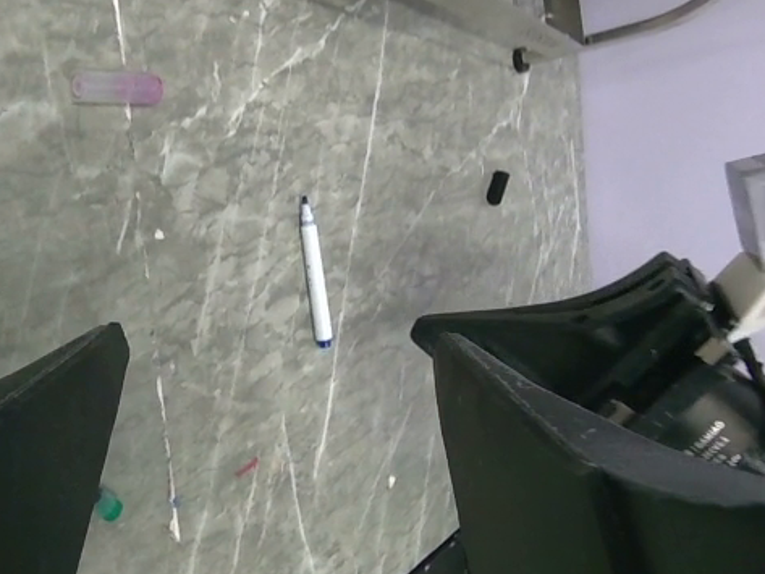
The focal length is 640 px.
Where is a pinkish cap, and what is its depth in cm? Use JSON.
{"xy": [115, 89], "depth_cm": 26.0}
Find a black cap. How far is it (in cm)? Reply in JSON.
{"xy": [498, 186], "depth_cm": 53.4}
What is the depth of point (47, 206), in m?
0.25
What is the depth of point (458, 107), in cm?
49.7
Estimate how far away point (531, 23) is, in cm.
45.9
